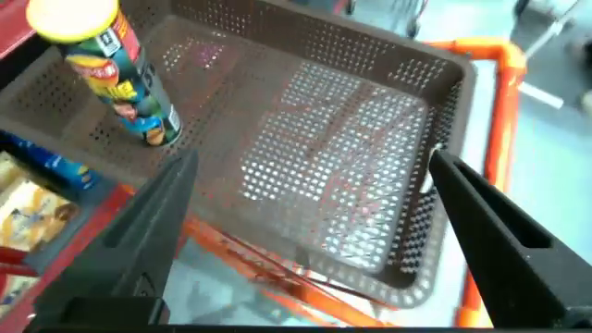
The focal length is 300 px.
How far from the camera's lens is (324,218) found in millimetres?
386

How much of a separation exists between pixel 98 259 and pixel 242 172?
13.28 inches

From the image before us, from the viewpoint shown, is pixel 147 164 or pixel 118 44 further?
pixel 147 164

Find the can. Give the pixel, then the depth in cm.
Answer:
[117, 75], 28.2 cm

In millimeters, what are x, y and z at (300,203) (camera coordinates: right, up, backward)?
(7, -47, -392)

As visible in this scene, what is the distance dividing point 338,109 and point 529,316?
40.2 cm

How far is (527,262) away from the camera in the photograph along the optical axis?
2.71 inches

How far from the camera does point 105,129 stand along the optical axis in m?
0.41

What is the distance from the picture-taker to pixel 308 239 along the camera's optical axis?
0.37 meters

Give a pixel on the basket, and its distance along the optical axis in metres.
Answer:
(351, 139), 0.434 metres

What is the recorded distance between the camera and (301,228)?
1.239 feet

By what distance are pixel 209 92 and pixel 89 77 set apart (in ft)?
0.62

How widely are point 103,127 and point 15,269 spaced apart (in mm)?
310

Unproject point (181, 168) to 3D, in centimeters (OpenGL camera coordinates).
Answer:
(-3.8, -0.1, -10.1)

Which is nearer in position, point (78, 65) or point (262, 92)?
point (78, 65)

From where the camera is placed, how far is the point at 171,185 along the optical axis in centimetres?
9.2

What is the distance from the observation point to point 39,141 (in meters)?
0.32

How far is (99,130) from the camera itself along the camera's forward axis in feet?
1.35
